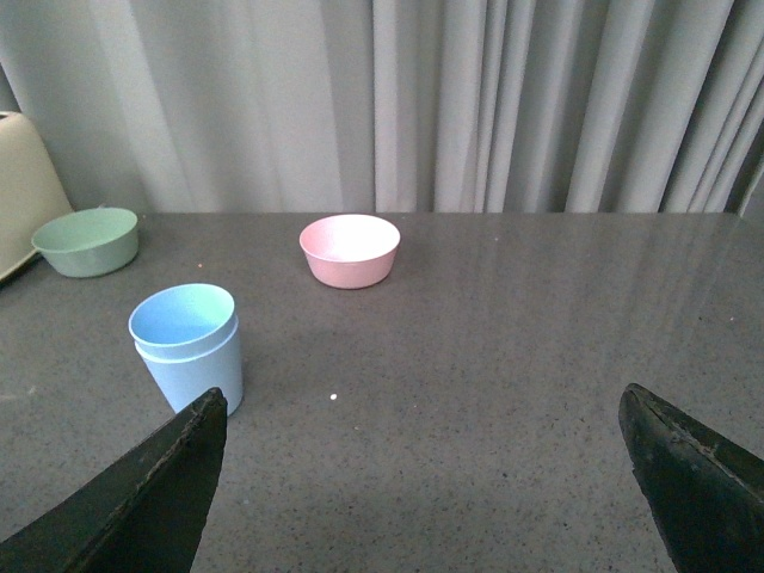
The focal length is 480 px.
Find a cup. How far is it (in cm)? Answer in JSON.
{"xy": [184, 327], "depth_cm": 39.8}
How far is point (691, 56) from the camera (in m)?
0.593
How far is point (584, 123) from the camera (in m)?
0.680
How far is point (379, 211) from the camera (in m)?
0.749
